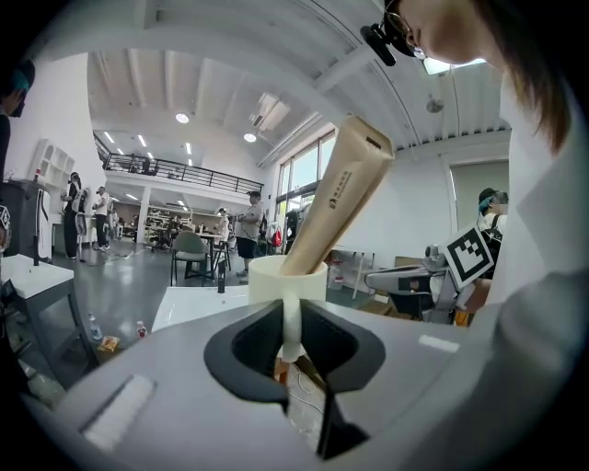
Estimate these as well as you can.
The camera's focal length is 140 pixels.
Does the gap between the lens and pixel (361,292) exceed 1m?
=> yes
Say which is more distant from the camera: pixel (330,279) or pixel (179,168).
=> pixel (179,168)
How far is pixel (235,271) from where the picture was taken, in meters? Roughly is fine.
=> 2.9m
